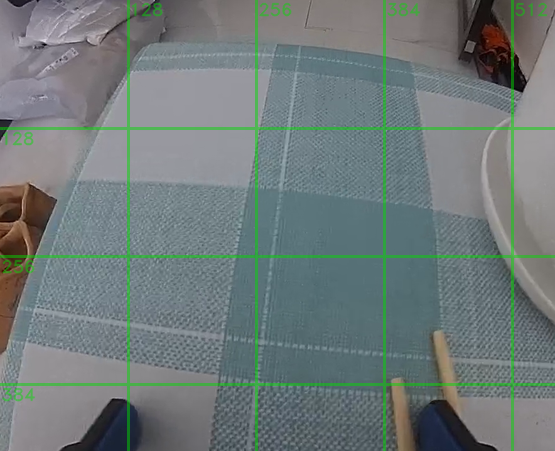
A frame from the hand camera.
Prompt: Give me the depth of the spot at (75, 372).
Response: roughly 4.4 in

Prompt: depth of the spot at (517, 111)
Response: roughly 4.8 in

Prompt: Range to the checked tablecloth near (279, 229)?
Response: roughly 5.5 in

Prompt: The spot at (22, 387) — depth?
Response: roughly 4.3 in

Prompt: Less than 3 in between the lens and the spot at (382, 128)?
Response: no

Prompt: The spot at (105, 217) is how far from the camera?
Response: roughly 5.6 in

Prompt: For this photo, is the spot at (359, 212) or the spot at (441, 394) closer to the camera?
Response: the spot at (441, 394)

